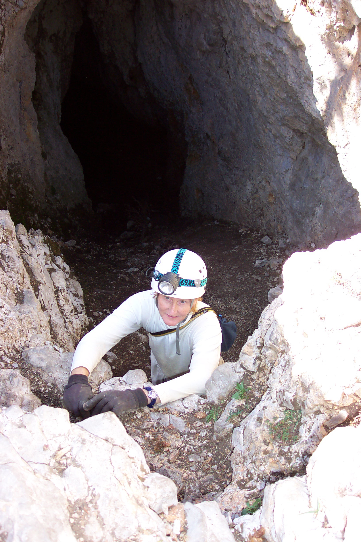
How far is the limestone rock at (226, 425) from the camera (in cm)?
224.6
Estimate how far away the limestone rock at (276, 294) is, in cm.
512.1
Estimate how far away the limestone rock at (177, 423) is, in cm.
235.5
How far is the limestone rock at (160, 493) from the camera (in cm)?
164.7
